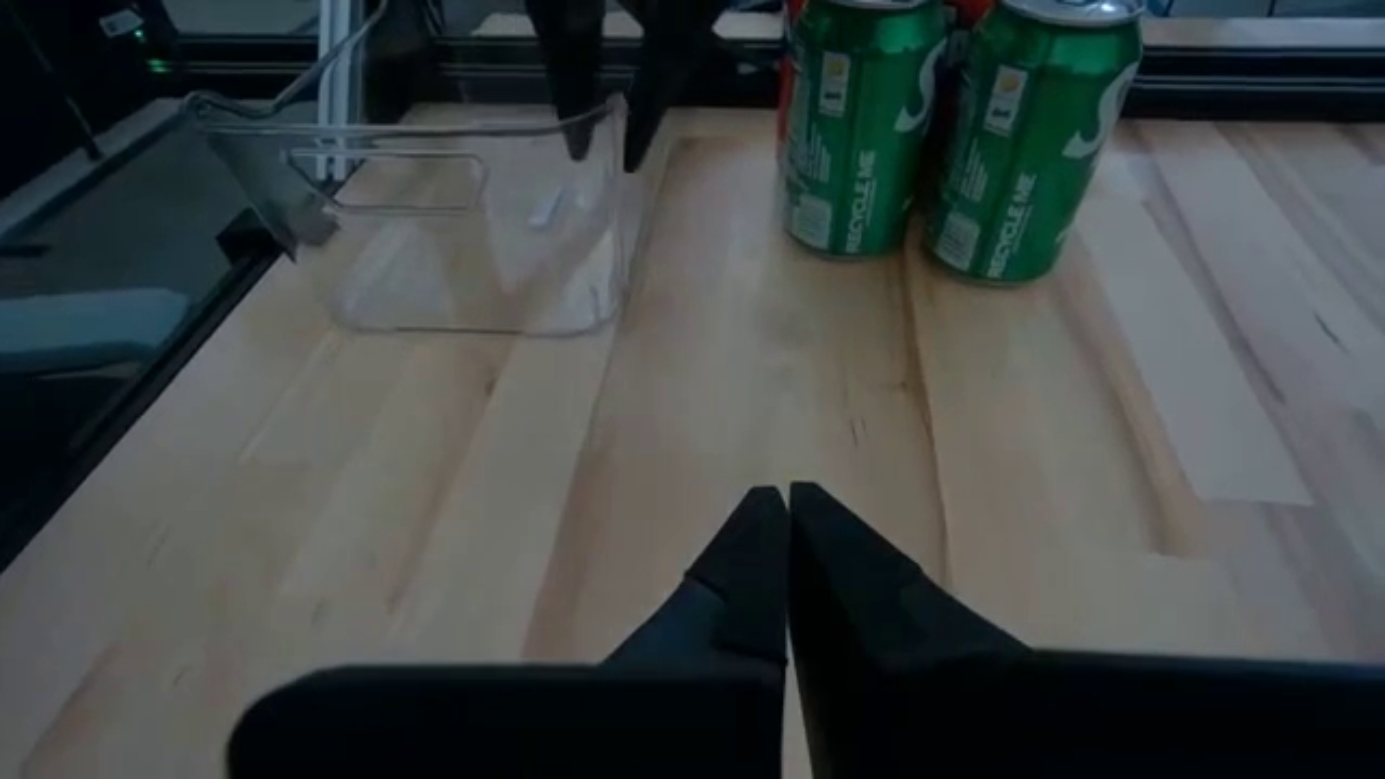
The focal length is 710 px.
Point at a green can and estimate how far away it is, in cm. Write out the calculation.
Pixel: (1050, 65)
Edges: (961, 110), (1098, 151)
Apparent span = √((1098 - 961)² + (151 - 110)²) = 143 px
Physical span ≈ 5.7 cm
Distance = focal length × physical span / apparent span = 710 × 5.7 / 143 = 28.3 cm
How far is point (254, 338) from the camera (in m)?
0.332
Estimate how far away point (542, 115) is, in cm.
48.5
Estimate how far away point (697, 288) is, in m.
0.348
